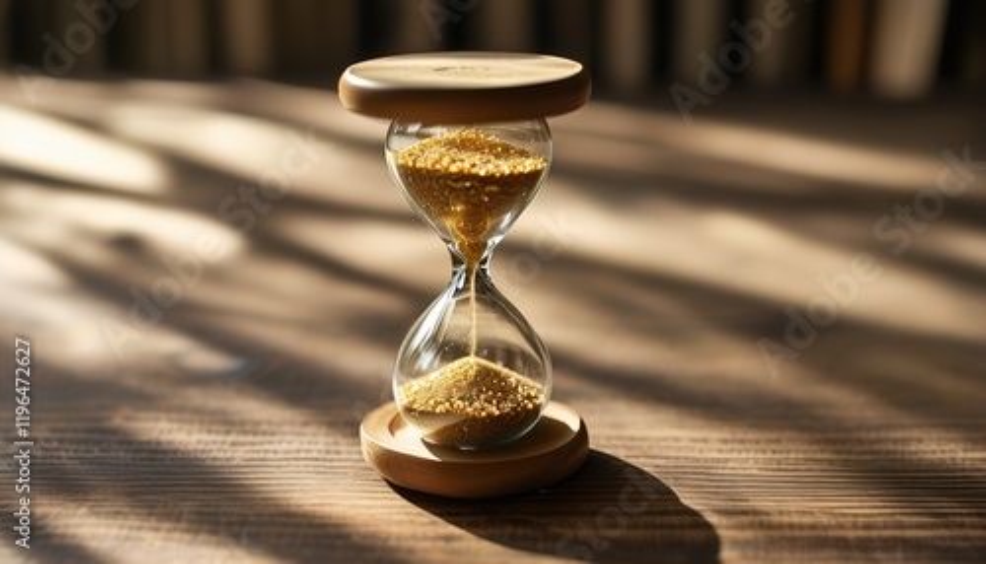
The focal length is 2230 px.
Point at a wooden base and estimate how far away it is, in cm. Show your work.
Location: (476, 464)
Opposite edges: (363, 456), (586, 454)
Size in pixels = sqrt((586 - 363)^2 + (456 - 454)^2) = 223 px
Real size: about 7.7 cm
Depth = focal length * real size / size in pixels = 2230 * 7.7 / 223 = 77.0 cm
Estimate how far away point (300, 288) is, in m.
1.01
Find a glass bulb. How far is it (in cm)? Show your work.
Location: (470, 318)
Opposite edges: (470, 129), (474, 448)
Size in pixels = sqrt((474 - 470)^2 + (448 - 129)^2) = 319 px
Real size: about 11.1 cm
Depth = focal length * real size / size in pixels = 2230 * 11.1 / 319 = 77.6 cm
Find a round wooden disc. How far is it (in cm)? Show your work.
Location: (464, 87)
Opposite edges: (340, 87), (590, 85)
Size in pixels = sqrt((590 - 340)^2 + (87 - 85)^2) = 250 px
Real size: about 8.2 cm
Depth = focal length * real size / size in pixels = 2230 * 8.2 / 250 = 73.1 cm
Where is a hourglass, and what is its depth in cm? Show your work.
Location: (470, 322)
Opposite edges: (466, 54), (474, 495)
Size in pixels = sqrt((474 - 466)^2 + (495 - 54)^2) = 441 px
Real size: about 15.1 cm
Depth = focal length * real size / size in pixels = 2230 * 15.1 / 441 = 76.4 cm
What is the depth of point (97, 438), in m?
0.81
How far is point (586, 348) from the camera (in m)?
0.92
